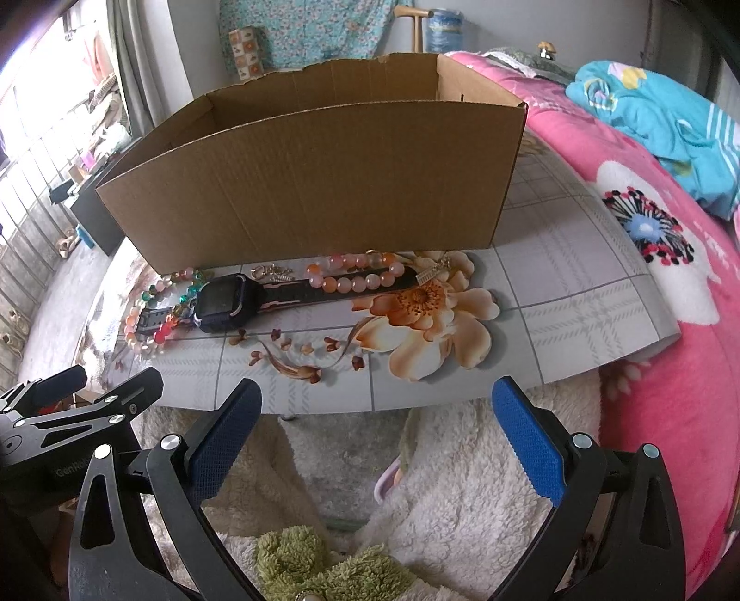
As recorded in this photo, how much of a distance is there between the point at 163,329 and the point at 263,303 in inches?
3.54

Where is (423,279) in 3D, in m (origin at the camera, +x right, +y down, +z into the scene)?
(0.030, -0.017, 0.189)

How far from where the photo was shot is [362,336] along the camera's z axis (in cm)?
16.9

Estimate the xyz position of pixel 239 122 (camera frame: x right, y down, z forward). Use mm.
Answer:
(-181, -237, 283)

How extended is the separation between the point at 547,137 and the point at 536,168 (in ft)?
0.446

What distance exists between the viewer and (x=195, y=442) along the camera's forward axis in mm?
64

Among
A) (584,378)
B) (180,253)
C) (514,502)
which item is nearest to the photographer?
(514,502)

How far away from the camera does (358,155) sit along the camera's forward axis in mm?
134

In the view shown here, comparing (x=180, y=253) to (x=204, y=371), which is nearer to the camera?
(x=204, y=371)

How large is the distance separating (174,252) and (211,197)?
80 millimetres

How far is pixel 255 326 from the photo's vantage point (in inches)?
7.00

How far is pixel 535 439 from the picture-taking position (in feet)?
0.235

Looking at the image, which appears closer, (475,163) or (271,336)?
(475,163)

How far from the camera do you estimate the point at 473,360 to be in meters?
0.156

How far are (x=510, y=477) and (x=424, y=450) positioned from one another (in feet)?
0.236

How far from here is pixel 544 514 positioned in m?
0.124

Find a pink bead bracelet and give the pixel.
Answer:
(358,272)

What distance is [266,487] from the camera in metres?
0.191
